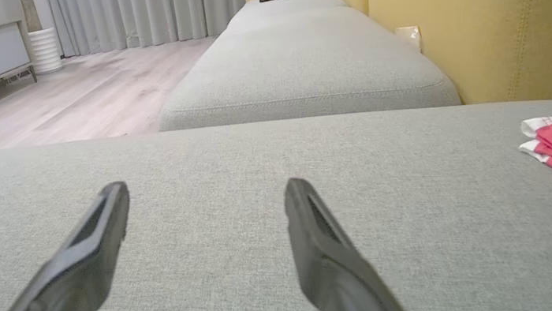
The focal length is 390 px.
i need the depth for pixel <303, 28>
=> 115.2 centimeters.
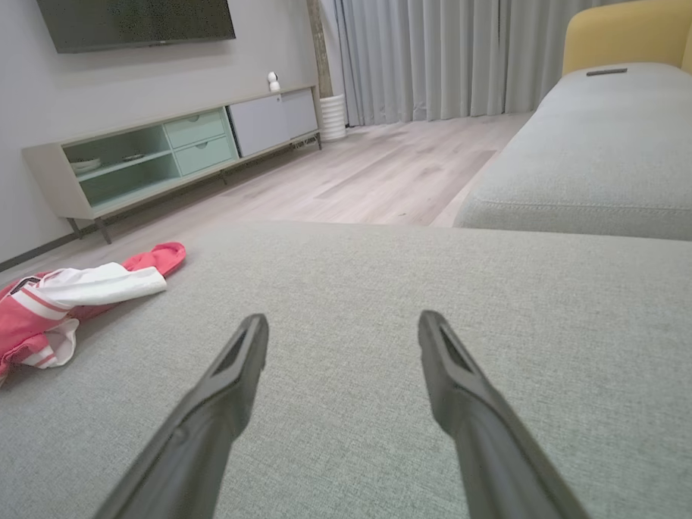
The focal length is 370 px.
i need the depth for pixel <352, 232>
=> 49.3 centimeters.
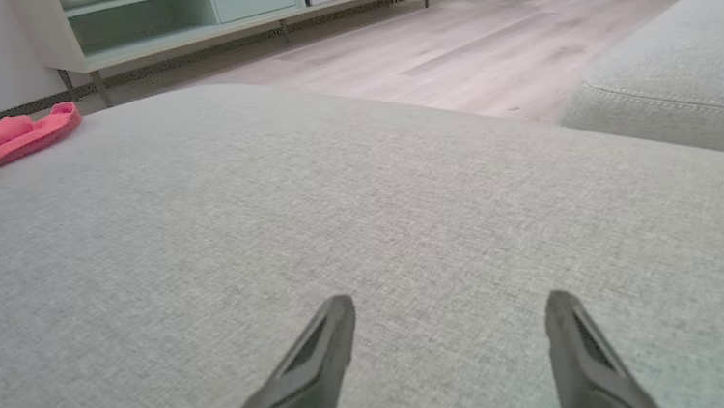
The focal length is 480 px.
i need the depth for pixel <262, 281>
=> 18.3 centimeters.
